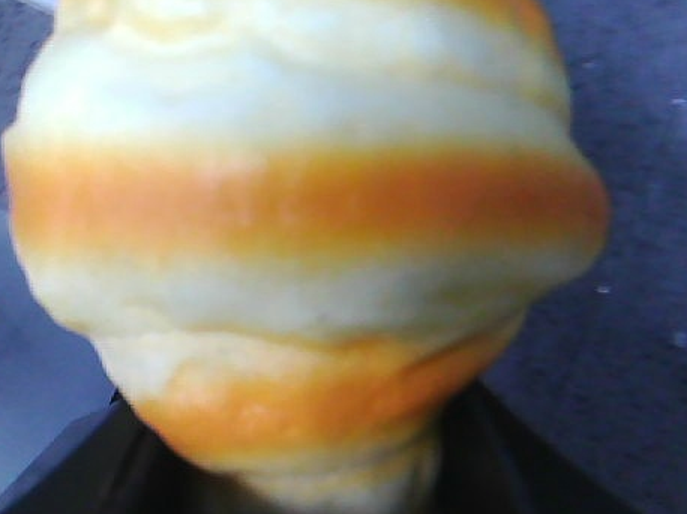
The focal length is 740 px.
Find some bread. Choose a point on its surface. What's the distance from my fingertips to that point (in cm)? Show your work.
Where the fingertips would meet: at (308, 417), depth: about 11.7 cm
Bread: at (302, 183), depth: about 7.1 cm
Forward = object depth - fingertip depth = 7.1 - 11.7 = -4.6 cm
Right of the fingertips: about -0.2 cm
Down from the fingertips: about -3.5 cm
Distance = sqrt(forward^2 + right^2 + down^2) = sqrt((-4.6)^2 + (-0.2)^2 + (-3.5)^2) = 5.8 cm
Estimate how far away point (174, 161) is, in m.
0.072
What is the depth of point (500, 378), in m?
0.232
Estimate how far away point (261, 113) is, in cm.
7.2
